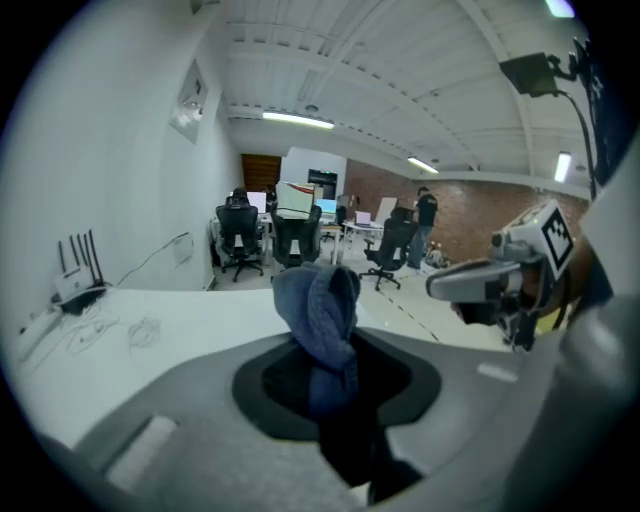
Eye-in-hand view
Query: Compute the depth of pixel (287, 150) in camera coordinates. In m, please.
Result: approximately 3.5 m
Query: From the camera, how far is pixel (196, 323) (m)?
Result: approximately 0.3 m
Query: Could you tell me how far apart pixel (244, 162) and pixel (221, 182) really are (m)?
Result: approximately 2.6 m
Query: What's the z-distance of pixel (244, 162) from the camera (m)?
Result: approximately 4.1 m
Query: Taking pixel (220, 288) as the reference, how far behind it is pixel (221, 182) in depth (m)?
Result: approximately 0.6 m
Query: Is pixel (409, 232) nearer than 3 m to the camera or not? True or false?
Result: true
